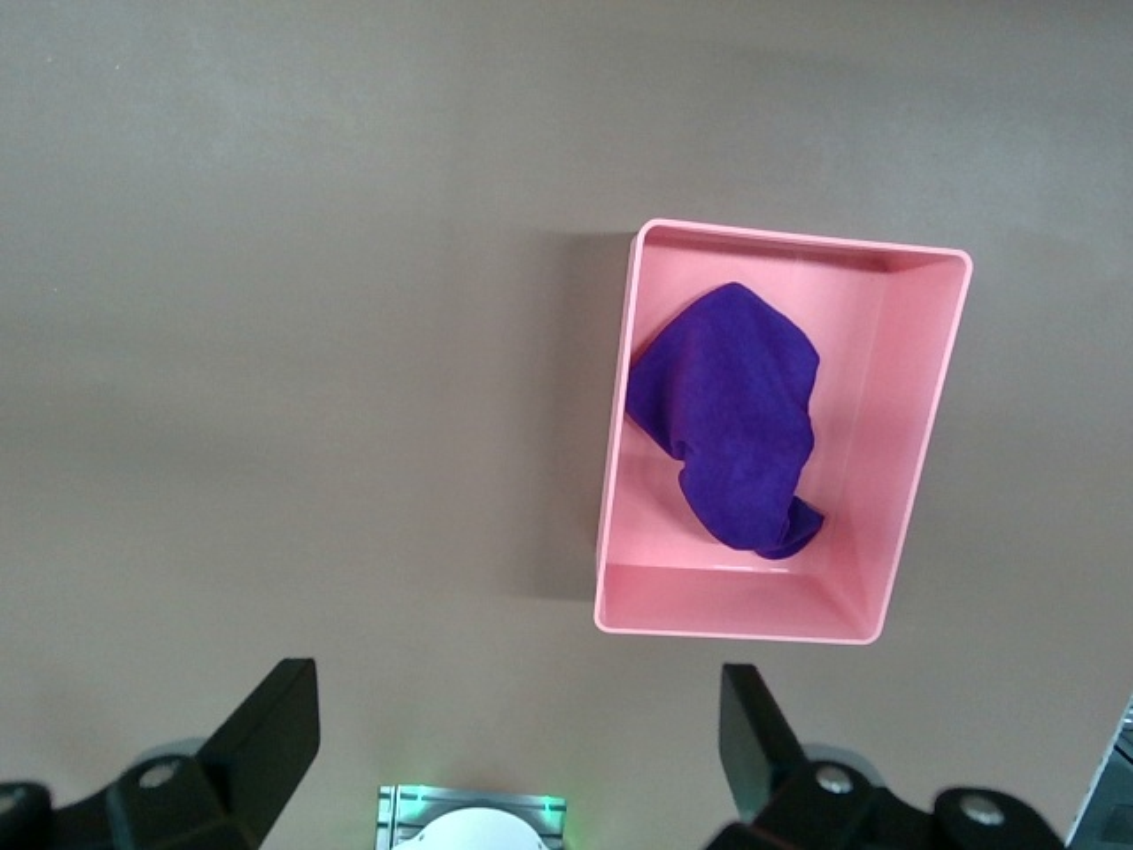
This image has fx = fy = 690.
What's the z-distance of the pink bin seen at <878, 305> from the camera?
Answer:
586 mm.
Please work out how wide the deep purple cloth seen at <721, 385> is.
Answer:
138 mm.
